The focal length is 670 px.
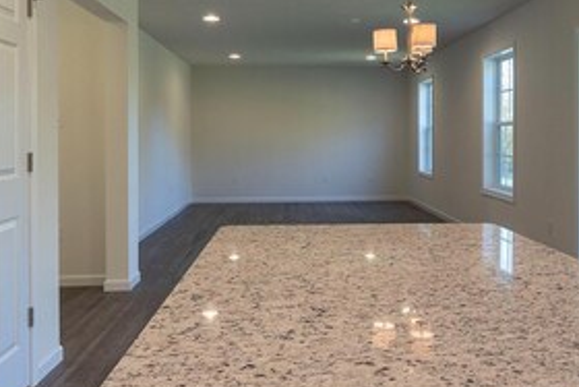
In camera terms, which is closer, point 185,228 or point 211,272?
point 211,272

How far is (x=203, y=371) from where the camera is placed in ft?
2.98

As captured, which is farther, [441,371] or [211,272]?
[211,272]

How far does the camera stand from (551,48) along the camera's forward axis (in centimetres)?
534

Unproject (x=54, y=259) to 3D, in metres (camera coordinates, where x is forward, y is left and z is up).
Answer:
(3.73, 1.23, -0.34)

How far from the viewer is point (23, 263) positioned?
3305 mm

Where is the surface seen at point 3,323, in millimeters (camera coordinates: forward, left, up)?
(3116, 1237, -564)

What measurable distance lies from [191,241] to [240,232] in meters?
5.72

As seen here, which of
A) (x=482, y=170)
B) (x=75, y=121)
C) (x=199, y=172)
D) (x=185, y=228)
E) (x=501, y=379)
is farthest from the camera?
(x=199, y=172)

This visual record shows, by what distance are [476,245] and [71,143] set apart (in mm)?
4352

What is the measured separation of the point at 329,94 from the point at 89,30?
6.75 meters

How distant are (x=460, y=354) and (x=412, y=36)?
379cm

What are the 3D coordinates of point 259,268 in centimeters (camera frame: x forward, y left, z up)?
(165, 7, -18)

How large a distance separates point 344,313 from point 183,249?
20.6 ft

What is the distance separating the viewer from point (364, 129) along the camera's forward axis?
39.1 ft

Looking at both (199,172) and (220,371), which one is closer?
(220,371)

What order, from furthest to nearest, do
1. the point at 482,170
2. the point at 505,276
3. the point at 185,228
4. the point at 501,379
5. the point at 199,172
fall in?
the point at 199,172, the point at 185,228, the point at 482,170, the point at 505,276, the point at 501,379

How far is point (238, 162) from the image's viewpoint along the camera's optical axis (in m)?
12.0

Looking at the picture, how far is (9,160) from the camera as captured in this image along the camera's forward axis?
10.2 feet

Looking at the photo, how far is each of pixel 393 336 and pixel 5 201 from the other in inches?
97.8

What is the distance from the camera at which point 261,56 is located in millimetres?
10215

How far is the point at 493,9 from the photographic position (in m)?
6.24

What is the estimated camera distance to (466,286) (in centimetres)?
137
